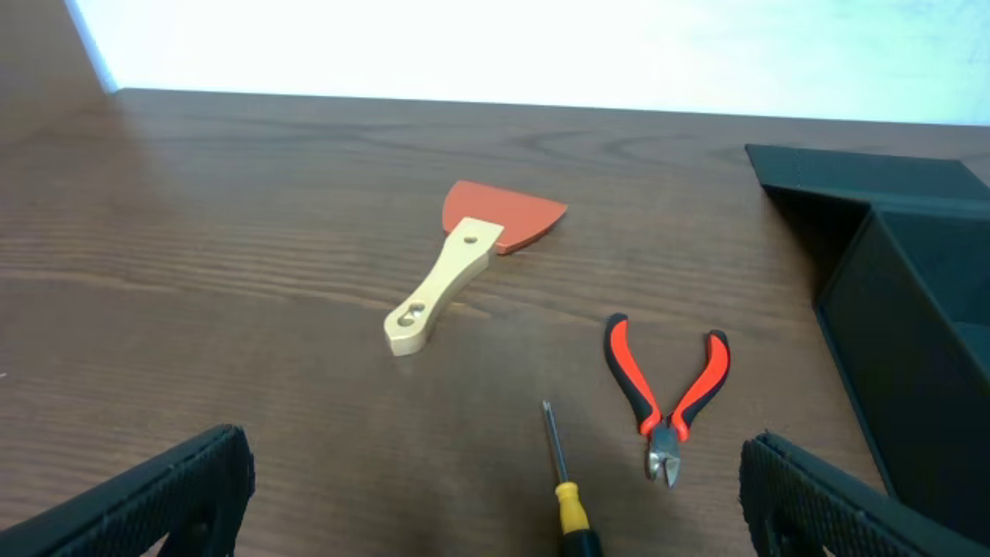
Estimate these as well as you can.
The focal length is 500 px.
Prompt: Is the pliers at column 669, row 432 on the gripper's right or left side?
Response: Right for the pliers at column 669, row 432.

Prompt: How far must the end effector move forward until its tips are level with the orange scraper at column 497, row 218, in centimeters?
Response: 29.7cm.

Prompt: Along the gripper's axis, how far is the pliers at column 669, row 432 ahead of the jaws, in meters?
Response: Roughly 0.123m.

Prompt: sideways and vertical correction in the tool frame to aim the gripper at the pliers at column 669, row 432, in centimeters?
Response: Move the gripper 8.7cm to the right and 10.8cm down.

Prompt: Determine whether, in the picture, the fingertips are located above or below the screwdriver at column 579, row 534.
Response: The fingertips appear above the screwdriver at column 579, row 534 in the picture.

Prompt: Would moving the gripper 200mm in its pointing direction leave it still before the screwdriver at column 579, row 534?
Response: No

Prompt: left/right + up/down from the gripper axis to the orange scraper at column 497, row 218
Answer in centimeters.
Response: Move 0.1cm to the left and 5.6cm down.

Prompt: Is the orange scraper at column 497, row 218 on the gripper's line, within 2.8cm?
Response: No

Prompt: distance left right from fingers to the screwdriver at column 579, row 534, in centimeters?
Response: Best guess: 3.5cm to the right.

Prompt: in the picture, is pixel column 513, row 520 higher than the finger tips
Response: No.

